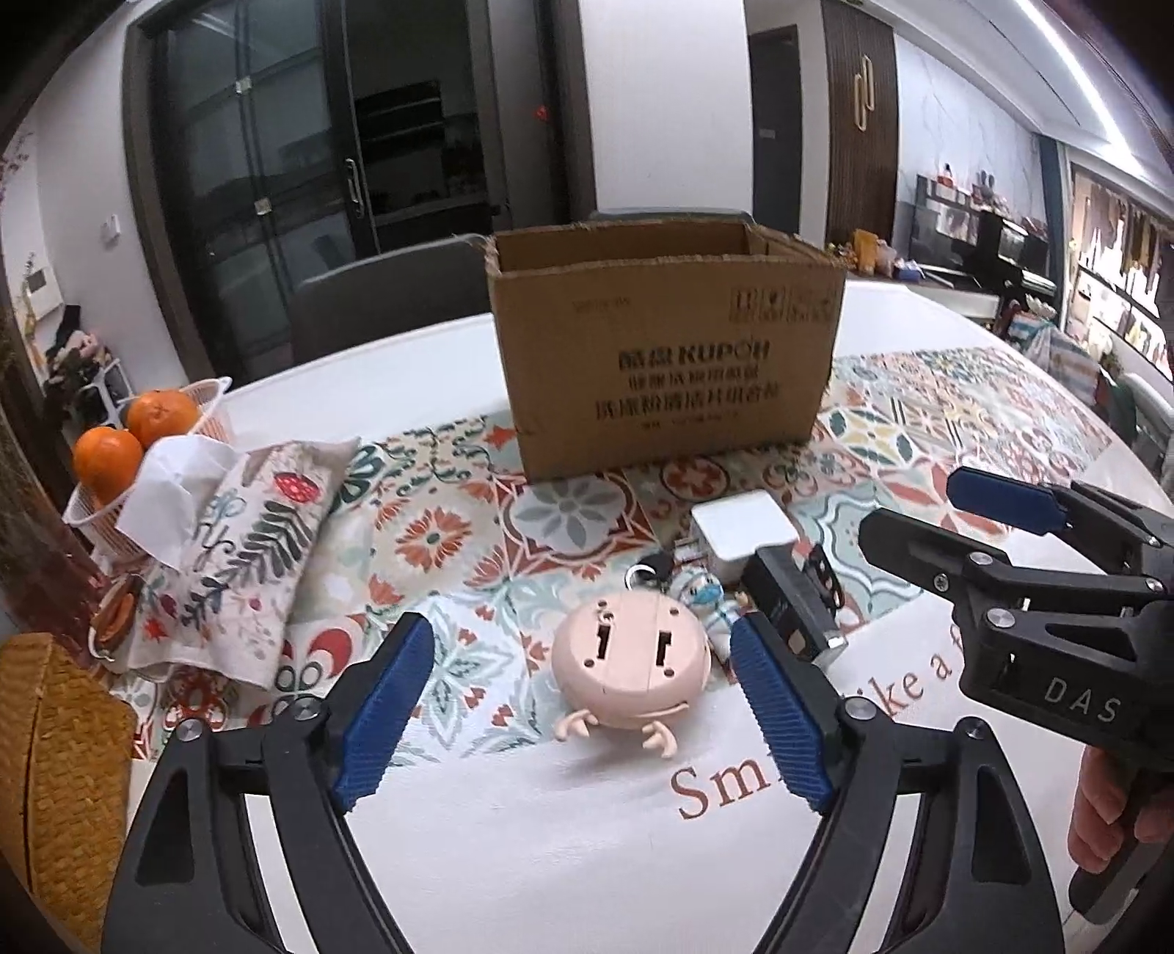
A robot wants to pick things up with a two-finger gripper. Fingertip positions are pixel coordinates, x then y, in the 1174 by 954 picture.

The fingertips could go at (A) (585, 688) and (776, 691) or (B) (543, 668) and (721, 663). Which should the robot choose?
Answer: B

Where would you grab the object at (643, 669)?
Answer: [[536, 680], [728, 681]]

